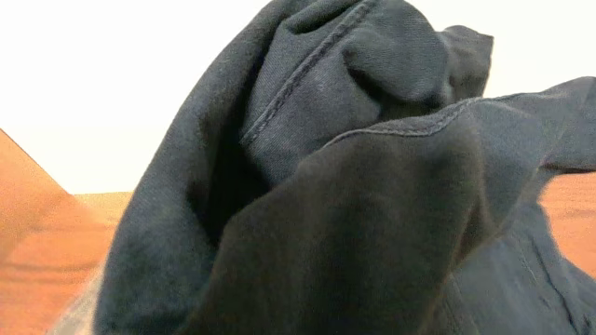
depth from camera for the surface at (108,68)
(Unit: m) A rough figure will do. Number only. 0.31
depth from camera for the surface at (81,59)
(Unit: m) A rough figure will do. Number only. 0.31
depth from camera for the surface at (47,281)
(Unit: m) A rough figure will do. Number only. 0.36
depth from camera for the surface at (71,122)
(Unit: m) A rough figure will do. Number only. 0.37
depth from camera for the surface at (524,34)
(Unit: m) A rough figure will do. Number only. 0.23
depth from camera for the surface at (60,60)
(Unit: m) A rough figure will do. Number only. 0.32
